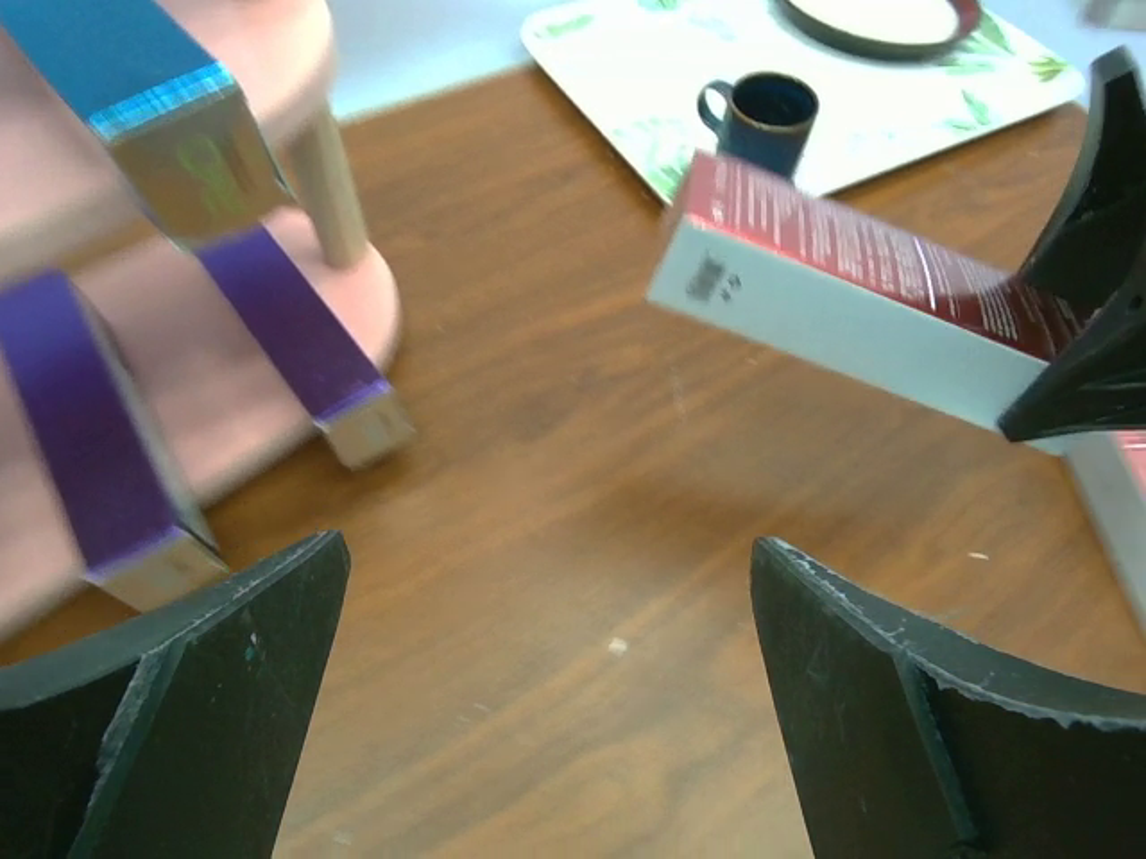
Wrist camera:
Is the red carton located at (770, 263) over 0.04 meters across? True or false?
true
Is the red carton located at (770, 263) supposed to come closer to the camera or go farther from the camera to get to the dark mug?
farther
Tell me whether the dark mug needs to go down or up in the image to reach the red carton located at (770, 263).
down
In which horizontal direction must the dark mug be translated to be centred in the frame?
left
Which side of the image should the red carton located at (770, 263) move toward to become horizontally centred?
left
